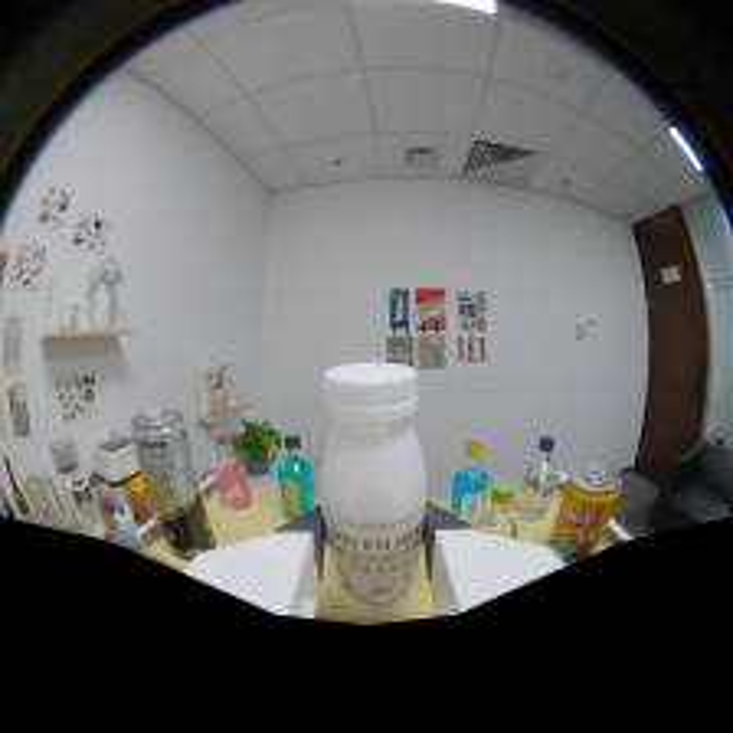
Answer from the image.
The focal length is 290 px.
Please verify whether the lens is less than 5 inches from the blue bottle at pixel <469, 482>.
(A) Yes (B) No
B
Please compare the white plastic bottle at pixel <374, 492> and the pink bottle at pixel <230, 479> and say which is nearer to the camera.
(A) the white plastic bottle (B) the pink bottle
A
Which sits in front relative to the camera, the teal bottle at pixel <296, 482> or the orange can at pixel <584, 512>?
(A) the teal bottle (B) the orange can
B
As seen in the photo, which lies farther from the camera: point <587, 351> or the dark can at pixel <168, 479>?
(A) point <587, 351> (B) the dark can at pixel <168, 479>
A
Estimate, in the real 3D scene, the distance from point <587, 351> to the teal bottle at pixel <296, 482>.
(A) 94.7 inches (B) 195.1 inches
A
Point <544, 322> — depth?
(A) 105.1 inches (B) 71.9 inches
B
